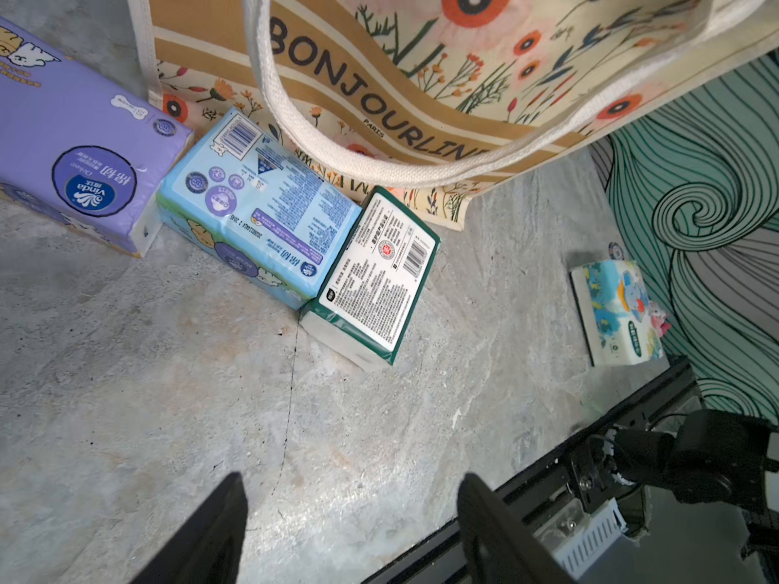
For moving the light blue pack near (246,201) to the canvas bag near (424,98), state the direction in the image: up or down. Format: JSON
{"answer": "up"}
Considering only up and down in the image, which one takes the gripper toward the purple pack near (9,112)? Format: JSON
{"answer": "up"}
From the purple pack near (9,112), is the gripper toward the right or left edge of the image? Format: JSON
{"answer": "right"}
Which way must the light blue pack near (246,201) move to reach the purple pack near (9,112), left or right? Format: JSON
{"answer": "left"}
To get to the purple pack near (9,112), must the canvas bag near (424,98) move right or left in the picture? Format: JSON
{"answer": "left"}
